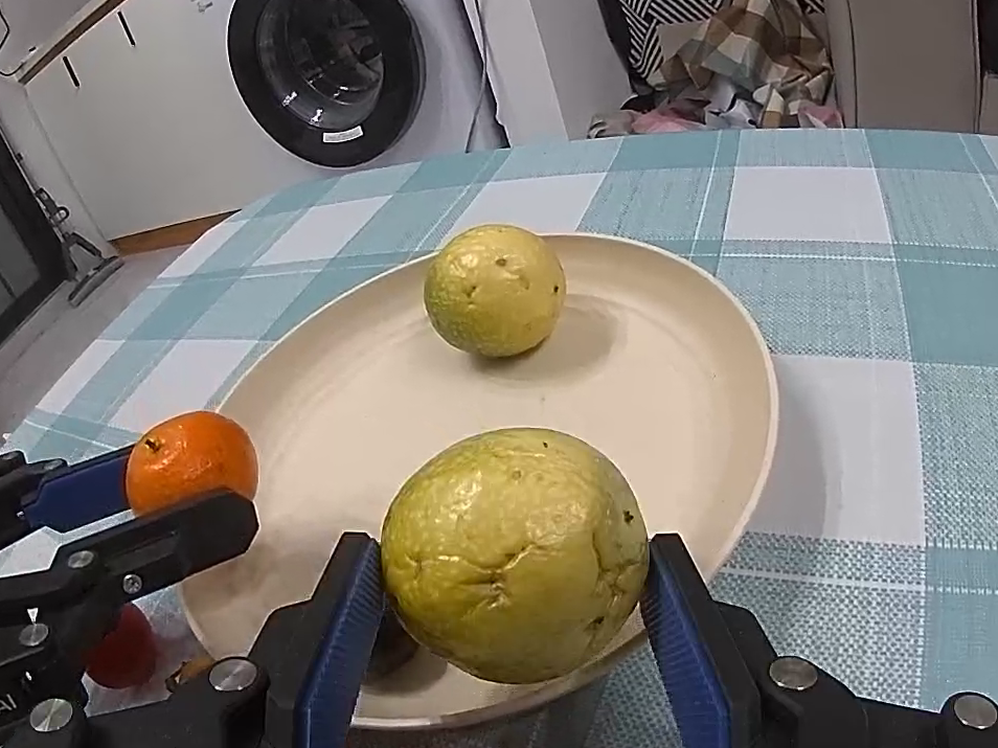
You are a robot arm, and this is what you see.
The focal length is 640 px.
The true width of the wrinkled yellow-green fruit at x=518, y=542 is 4.5 cm.
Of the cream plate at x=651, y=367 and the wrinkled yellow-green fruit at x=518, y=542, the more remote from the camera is the cream plate.
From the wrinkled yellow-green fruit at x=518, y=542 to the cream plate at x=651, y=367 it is 12.7 cm.
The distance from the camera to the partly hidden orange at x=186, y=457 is 15.6 cm.
